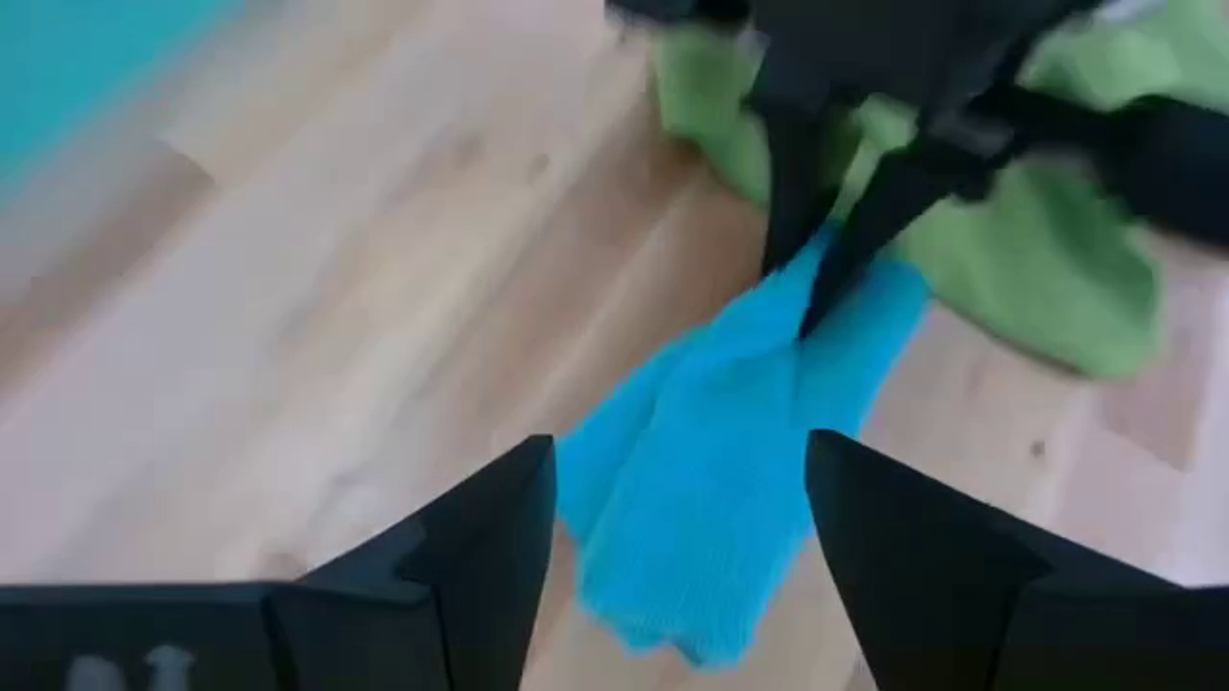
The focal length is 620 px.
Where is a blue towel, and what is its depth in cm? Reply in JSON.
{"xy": [684, 509], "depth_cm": 18.0}
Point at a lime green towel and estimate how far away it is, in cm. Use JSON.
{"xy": [1030, 258], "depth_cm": 25.7}
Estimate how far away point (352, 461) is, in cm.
19.5
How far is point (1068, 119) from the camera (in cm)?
17.4
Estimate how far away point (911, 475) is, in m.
0.085
